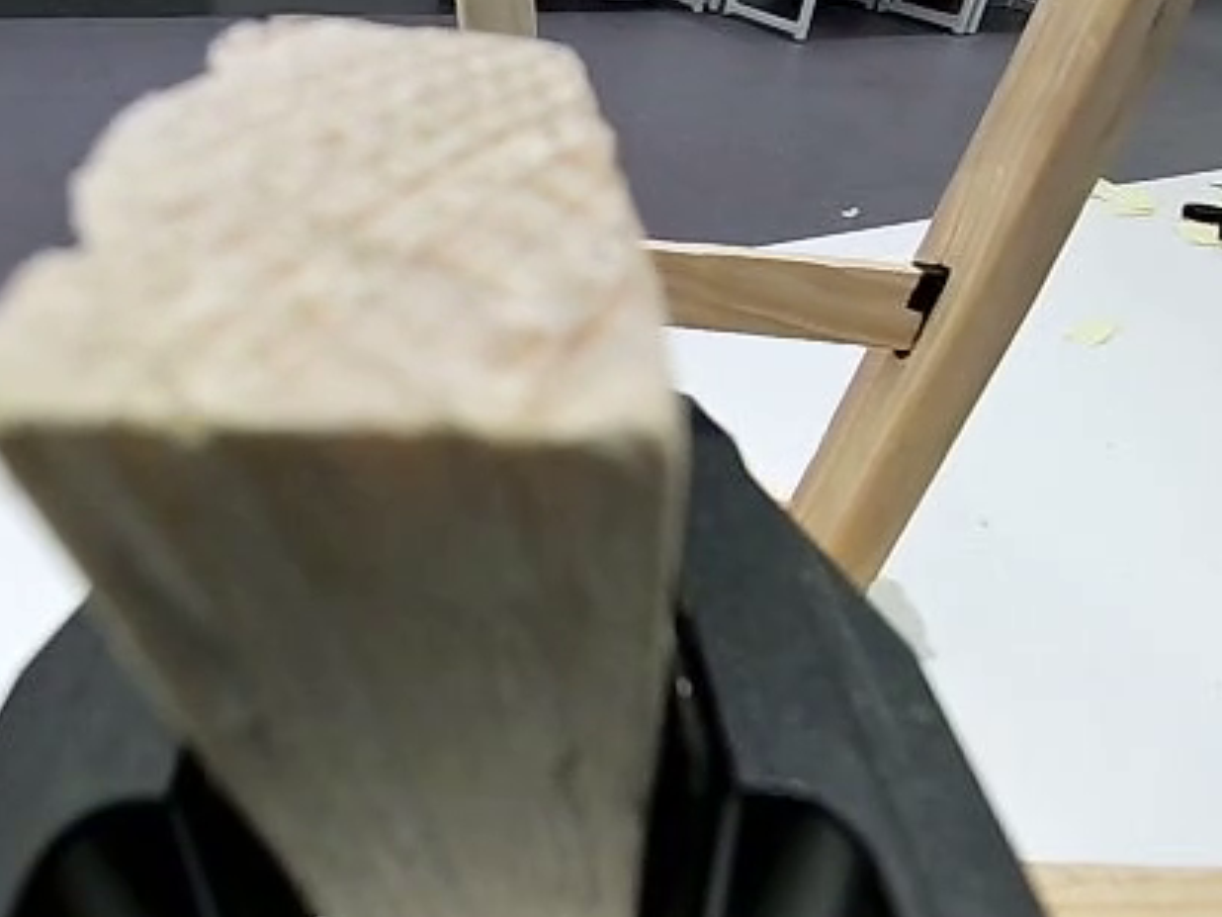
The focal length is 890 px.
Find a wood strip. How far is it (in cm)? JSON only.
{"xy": [336, 405], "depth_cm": 4.2}
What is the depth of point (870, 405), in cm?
20.9
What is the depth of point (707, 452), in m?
0.071
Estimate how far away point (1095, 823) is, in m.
0.248
